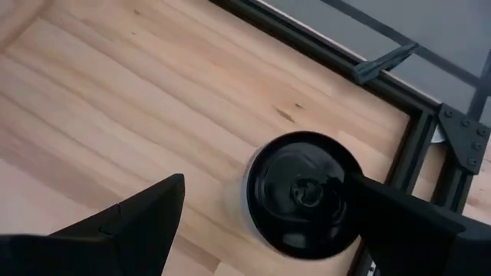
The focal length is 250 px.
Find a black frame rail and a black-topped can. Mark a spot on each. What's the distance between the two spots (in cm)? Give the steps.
Black frame rail: pixel (466, 133), depth: about 27.7 cm
Black-topped can: pixel (287, 198), depth: about 10.6 cm
Offset in the image plane: about 23.4 cm
Depth offset = 27.7 - 10.6 = 17.1 cm
Straight-line distance = sqrt(offset in the image plane^2 + depth offset^2) = sqrt(23.4^2 + 17.1^2) = 29.0 cm
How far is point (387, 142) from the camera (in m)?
0.29
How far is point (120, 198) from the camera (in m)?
0.24
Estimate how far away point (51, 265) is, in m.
0.04
